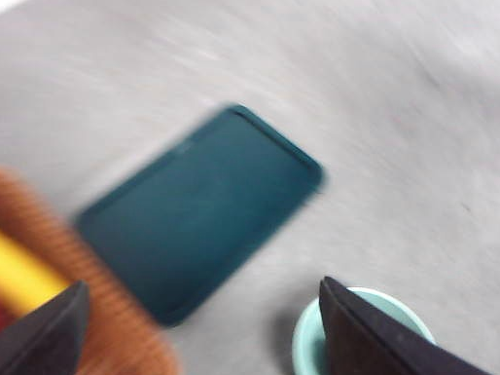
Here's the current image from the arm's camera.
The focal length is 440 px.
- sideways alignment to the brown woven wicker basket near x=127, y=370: Left by 7 centimeters
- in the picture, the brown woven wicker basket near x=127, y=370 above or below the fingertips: Below
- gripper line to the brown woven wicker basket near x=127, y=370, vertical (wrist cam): Down by 22 centimeters
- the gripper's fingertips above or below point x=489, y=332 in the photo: Above
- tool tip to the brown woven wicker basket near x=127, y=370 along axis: 21 centimeters
